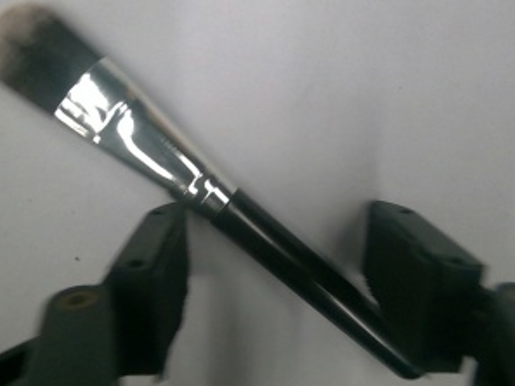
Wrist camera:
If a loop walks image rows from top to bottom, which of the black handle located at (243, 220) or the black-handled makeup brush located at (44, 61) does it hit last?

The black handle.

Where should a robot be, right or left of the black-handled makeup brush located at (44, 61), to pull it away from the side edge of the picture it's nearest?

Right.

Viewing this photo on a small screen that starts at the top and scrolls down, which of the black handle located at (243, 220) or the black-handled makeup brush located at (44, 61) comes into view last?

The black handle.

